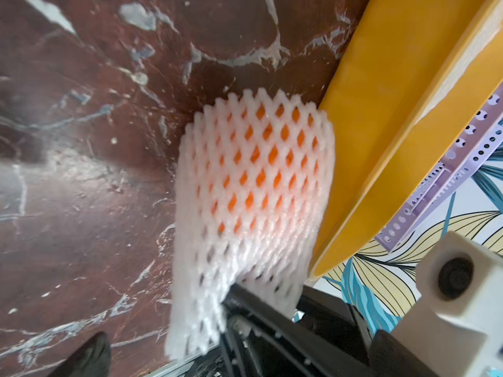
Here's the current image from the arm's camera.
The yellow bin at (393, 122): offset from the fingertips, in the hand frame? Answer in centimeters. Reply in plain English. 8.6 cm right, 5.5 cm up and 8.6 cm forward to reach the yellow bin at (393, 122).
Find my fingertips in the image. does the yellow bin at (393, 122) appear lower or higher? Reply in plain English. In the image, the yellow bin at (393, 122) appears higher than the fingertips.
